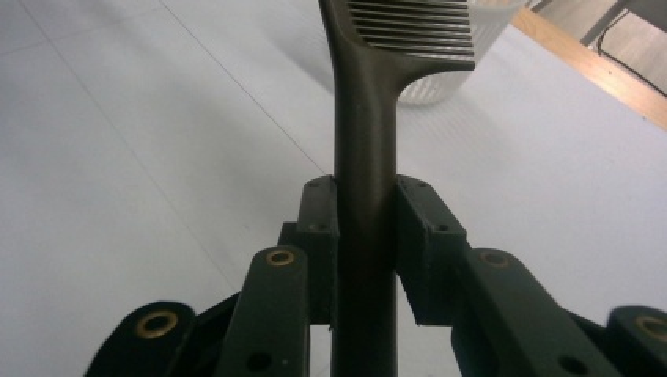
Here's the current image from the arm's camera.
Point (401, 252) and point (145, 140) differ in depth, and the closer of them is point (401, 252).
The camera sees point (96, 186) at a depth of 21 cm.
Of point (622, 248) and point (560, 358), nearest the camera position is point (560, 358).
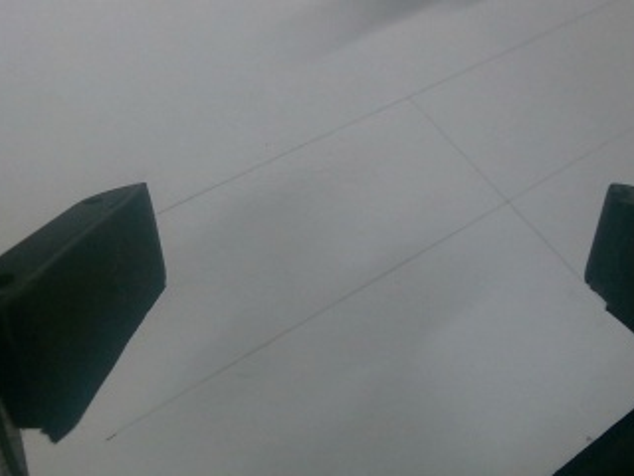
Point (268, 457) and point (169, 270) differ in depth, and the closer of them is point (268, 457).
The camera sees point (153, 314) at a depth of 21 cm.
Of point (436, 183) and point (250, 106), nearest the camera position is point (436, 183).
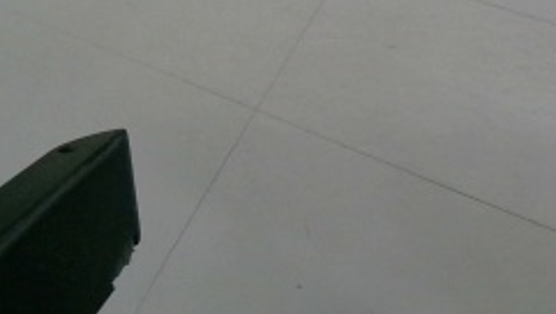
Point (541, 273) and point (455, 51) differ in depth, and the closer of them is point (541, 273).
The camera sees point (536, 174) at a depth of 19 cm.
